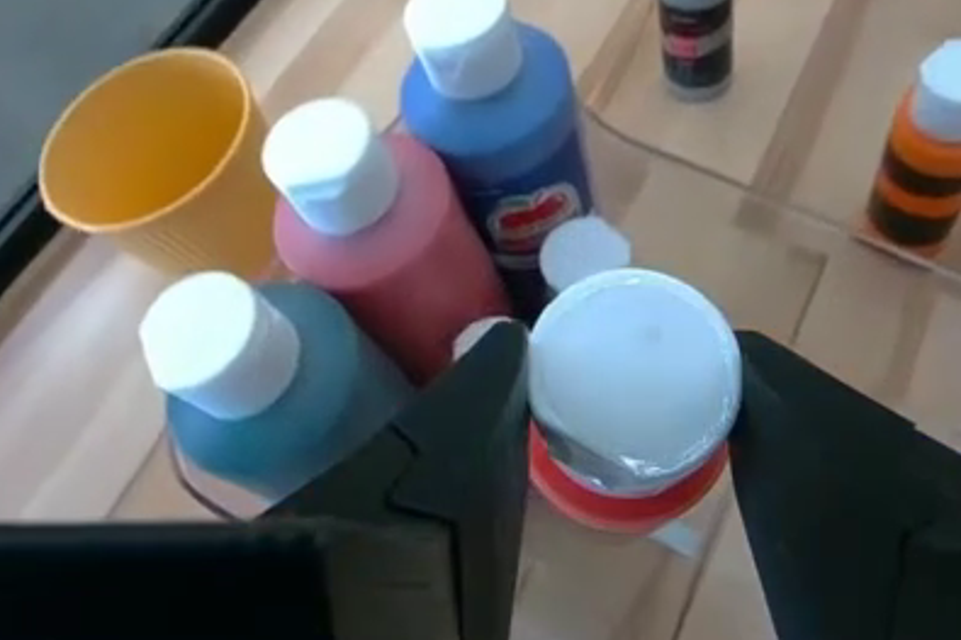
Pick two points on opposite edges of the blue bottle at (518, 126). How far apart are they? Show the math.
True span ≈ 4.0 cm
Edge pixels: (449, 168), (572, 95)
Span in the image = √((572 - 449)² + (168 - 95)²) = 143 px
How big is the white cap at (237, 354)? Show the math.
True span ≈ 3.4 cm
Edge pixels: (148, 307), (288, 381)
Span in the image = √((288 - 148)² + (381 - 307)²) = 158 px
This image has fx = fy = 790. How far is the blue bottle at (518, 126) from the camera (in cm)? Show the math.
Depth = focal length × true span / span in the image = 790 × 4.0 / 143 = 22.1 cm
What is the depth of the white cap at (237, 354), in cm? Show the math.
Depth = focal length × true span / span in the image = 790 × 3.4 / 158 = 17.0 cm
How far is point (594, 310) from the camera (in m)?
0.098
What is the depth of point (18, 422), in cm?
35.5
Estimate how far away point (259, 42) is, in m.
0.458
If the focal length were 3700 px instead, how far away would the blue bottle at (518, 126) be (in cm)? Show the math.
Depth = focal length × true span / span in the image = 3700 × 4.0 / 143 = 103.5 cm
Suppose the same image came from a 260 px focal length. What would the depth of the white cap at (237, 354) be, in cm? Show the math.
Depth = focal length × true span / span in the image = 260 × 3.4 / 158 = 5.6 cm
